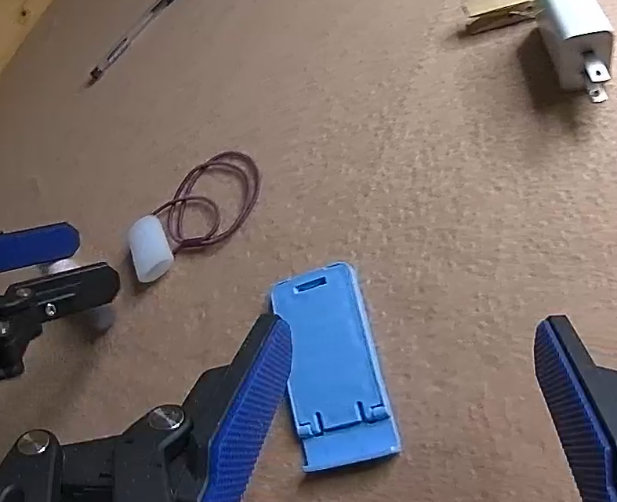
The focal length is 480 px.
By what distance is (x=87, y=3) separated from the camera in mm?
426

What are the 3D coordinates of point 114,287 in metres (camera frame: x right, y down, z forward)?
(-0.092, 0.019, 0.215)

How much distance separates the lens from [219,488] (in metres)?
0.075

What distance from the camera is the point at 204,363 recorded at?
20.7 centimetres

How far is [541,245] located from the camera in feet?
0.540

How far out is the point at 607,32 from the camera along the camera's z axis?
0.147 m

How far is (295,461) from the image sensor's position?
17.6 cm

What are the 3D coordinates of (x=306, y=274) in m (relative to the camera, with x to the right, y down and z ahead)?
(-0.001, 0.009, 0.197)

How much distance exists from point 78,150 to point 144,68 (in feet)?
0.243

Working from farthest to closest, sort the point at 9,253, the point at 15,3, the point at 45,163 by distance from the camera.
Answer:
the point at 15,3, the point at 45,163, the point at 9,253

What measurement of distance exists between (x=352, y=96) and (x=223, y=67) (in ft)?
0.316

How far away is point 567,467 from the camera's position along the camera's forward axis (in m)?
0.134

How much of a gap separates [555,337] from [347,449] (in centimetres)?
9.8

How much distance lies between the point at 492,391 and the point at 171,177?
194 mm

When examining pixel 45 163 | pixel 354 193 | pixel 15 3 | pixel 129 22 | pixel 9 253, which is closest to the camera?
pixel 354 193

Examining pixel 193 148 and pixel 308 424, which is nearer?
pixel 308 424

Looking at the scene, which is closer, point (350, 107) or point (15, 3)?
point (350, 107)

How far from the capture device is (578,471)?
0.074 metres

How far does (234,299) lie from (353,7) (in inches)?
6.86

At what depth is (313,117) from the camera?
232 millimetres

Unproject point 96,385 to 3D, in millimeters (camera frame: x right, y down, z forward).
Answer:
(-114, 71, 231)

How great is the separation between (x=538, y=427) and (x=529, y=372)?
0.020m
